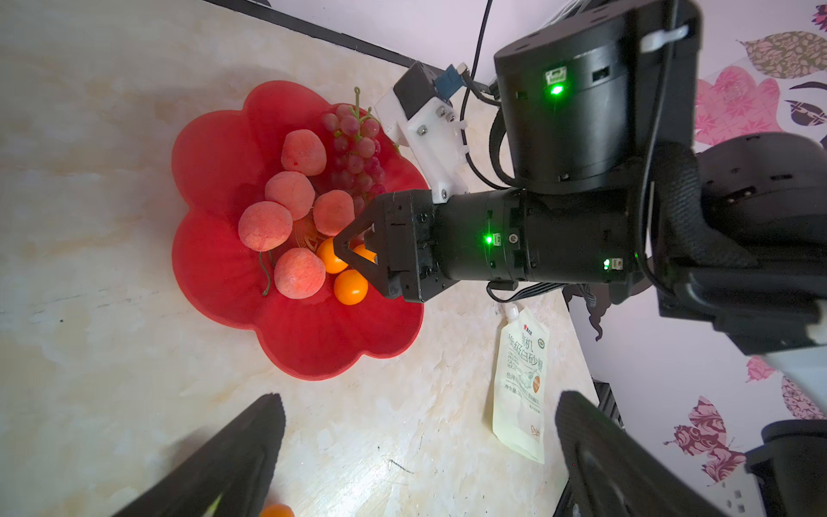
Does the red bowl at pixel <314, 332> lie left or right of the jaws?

left

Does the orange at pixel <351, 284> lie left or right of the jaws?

left

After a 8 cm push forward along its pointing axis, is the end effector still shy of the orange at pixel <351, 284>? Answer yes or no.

Yes

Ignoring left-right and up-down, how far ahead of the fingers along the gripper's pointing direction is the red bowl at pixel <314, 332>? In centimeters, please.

13.3

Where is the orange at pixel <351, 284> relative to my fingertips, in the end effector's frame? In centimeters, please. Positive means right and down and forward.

-6.1, 6.8, 17.4

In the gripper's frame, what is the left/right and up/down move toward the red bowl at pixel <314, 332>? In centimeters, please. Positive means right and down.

-8.7, 8.8

